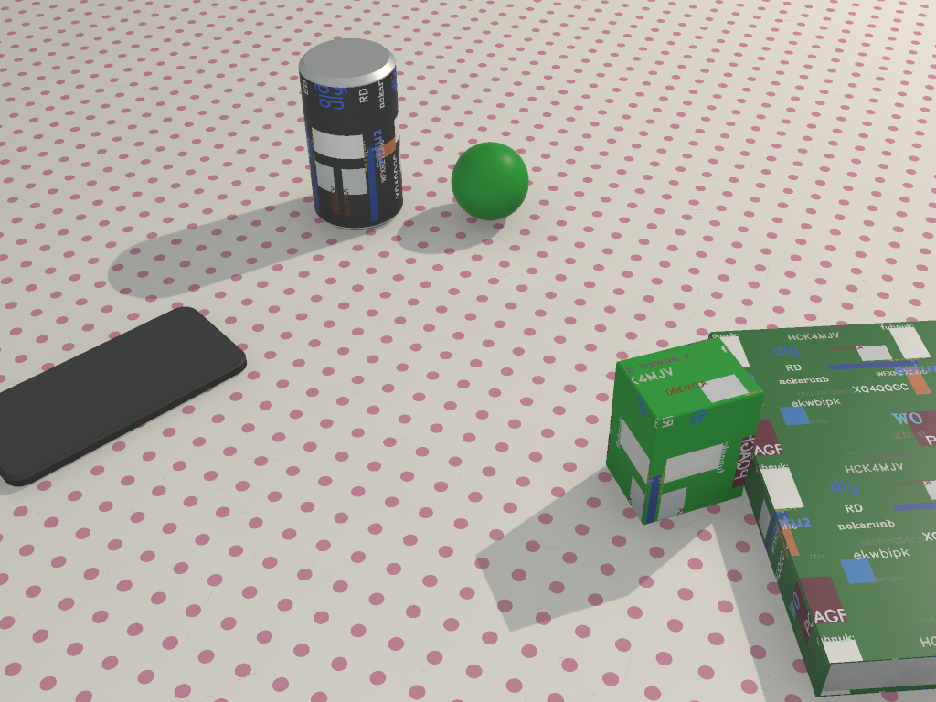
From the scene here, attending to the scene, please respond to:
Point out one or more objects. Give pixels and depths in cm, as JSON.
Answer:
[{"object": "box", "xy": [682, 429], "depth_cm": 58.1}, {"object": "phone", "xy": [111, 392], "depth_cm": 69.4}]

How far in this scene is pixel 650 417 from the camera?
57.8 centimetres

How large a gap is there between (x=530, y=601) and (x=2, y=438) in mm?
322

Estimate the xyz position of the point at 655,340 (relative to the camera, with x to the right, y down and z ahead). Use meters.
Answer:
(0.121, -0.007, 0.740)

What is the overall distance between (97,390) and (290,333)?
0.413ft

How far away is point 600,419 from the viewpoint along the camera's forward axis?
685 mm

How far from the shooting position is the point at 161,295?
2.554 feet

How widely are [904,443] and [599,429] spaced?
0.170 m

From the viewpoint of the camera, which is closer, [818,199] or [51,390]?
[51,390]

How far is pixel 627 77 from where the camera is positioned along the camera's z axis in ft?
3.307

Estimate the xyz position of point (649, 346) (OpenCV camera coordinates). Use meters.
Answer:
(0.116, -0.003, 0.735)

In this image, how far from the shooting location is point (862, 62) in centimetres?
102.6

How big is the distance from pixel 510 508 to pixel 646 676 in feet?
0.406

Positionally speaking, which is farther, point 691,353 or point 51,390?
point 51,390

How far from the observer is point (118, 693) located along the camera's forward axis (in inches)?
21.54

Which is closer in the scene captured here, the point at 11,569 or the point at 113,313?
the point at 11,569

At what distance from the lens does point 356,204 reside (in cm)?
81.5

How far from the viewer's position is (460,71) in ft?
3.340
